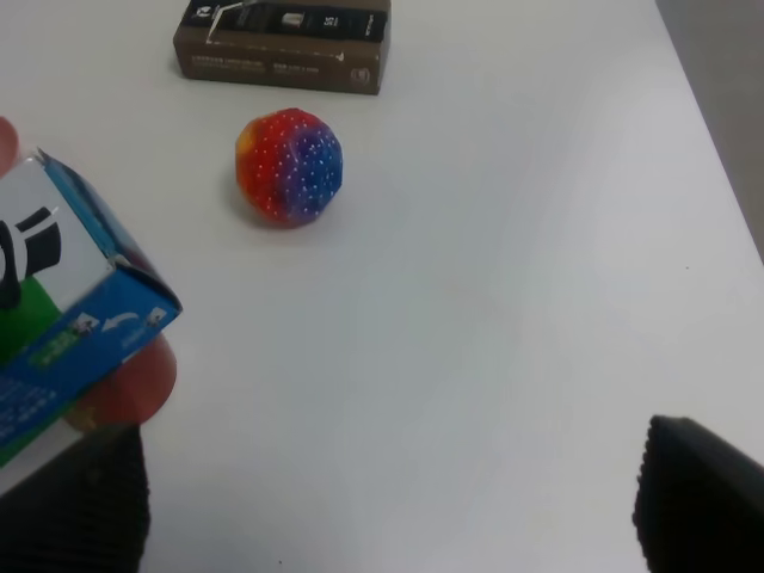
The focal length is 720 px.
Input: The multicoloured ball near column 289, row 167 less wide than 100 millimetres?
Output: Yes.
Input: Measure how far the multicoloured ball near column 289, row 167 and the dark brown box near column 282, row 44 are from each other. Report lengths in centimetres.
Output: 11.5 centimetres.
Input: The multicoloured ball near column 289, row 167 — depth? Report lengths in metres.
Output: 0.347 metres.
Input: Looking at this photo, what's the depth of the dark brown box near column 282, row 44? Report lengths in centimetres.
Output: 42.3 centimetres.
